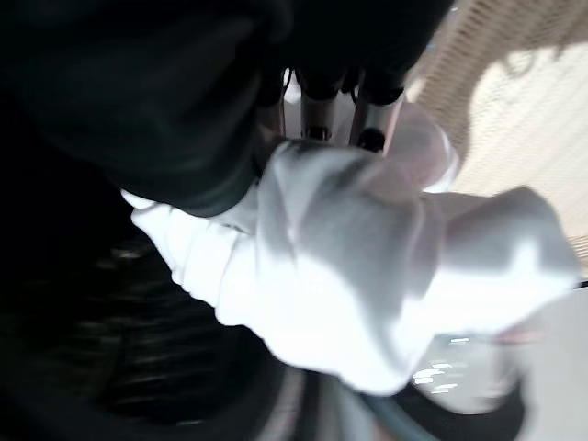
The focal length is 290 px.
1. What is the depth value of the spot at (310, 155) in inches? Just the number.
3.3
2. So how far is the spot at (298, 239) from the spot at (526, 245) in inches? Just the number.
2.3
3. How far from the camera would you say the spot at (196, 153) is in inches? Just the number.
2.8
